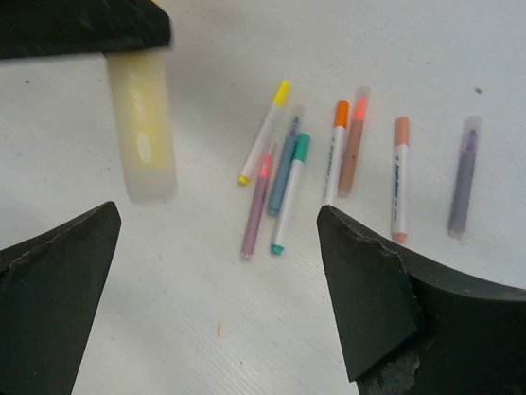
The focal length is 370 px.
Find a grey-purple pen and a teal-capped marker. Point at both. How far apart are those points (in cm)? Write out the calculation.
Grey-purple pen: at (258, 200), depth ~ 36.2 cm
Teal-capped marker: at (277, 245), depth ~ 34.2 cm
Difference in the image plane ~ 4.3 cm
Depth difference = 36.2 - 34.2 = 2.0 cm
Total distance = sqrt(difference in the image plane**2 + depth difference**2) = sqrt(4.3**2 + 2.0**2) = 4.7 cm
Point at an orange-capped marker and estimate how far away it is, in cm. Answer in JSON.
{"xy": [341, 119], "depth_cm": 37.3}
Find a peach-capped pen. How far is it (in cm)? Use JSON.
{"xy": [349, 163], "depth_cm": 35.6}
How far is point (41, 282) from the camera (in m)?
0.092
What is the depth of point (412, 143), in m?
0.359
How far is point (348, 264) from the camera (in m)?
0.114
